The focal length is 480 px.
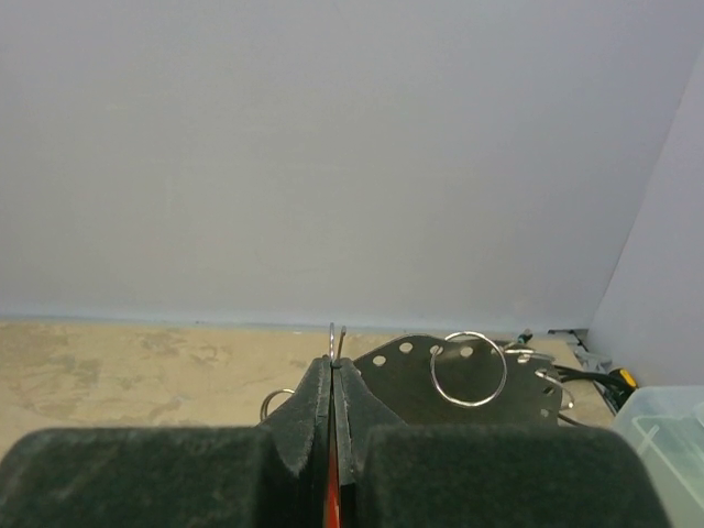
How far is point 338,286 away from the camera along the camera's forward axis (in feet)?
2.351

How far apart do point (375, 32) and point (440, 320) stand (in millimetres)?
425

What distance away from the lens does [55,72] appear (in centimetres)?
55.5

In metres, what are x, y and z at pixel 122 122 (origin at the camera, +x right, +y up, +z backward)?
(-0.286, 0.176, -0.587)

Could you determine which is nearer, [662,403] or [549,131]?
[662,403]

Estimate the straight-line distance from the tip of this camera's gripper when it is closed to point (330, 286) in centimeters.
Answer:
56.9

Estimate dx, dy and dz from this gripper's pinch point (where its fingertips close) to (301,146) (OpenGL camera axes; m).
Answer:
(-0.058, 0.178, -0.465)

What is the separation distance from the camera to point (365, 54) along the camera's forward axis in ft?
1.850

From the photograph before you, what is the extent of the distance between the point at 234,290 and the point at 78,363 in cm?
22.8

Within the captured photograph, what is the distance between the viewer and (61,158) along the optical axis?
23.80 inches

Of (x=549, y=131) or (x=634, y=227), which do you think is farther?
(x=634, y=227)

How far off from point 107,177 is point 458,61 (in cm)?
46.9

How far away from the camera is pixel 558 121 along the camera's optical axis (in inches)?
24.07

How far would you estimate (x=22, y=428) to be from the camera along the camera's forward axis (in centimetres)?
52.1

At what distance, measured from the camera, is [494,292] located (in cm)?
73.4

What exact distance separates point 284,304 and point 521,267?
360 millimetres

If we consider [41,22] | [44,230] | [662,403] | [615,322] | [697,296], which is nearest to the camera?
[662,403]

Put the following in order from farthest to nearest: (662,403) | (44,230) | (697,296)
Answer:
(44,230) → (697,296) → (662,403)

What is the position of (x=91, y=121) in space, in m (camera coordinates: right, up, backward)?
(-0.324, 0.177, -0.584)

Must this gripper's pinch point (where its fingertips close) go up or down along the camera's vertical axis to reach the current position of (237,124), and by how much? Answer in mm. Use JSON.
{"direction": "up", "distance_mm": 202}

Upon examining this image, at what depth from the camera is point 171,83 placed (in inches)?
22.38

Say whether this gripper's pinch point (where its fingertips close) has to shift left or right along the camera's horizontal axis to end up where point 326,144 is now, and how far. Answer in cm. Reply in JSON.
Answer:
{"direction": "left", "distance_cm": 2.7}

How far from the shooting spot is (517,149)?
62.6 centimetres

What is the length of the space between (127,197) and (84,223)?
0.254 feet

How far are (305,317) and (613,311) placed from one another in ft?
1.532

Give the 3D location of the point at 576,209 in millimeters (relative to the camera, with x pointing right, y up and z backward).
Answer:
(313, 76, -673)

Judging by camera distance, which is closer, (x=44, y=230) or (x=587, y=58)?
(x=587, y=58)
